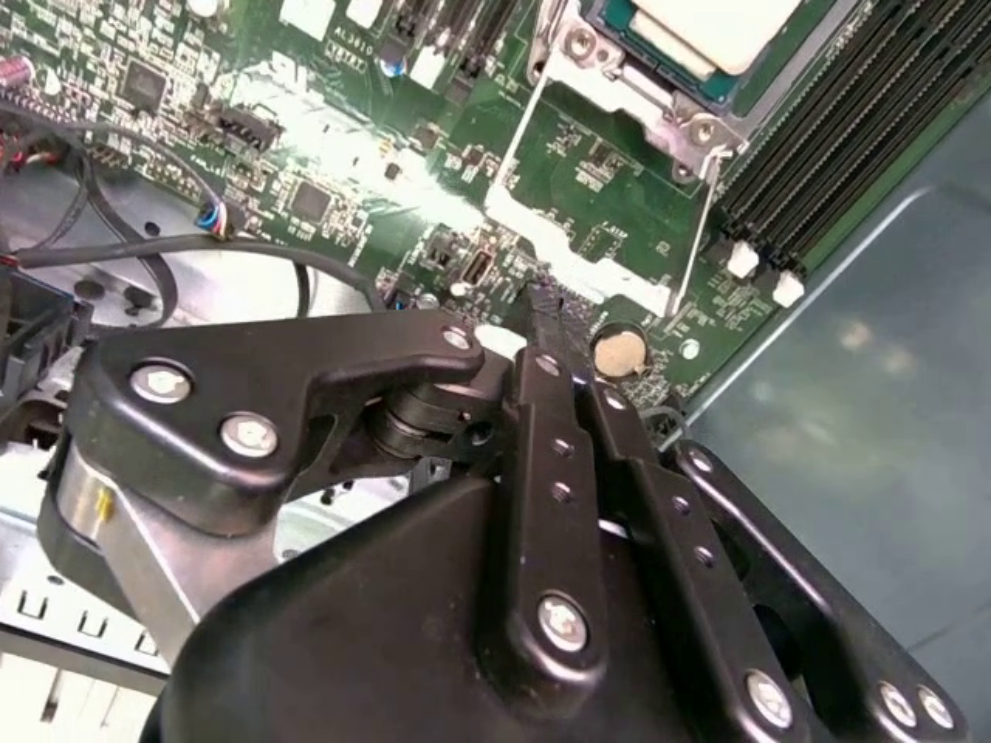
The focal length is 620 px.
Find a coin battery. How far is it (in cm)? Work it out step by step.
Location: (618, 350)
Edges: (619, 322), (619, 380)
Size in pixels = 380 - 322 = 58 px
Actual size ≈ 2.3 cm
Distance from the camera = focal length × actual size / size in pixels = 620 × 2.3 / 58 = 24.6 cm
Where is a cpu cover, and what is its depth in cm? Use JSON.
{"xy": [626, 90], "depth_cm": 17.9}
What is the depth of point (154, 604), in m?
0.066
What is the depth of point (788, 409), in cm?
20.2
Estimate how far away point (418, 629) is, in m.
0.062
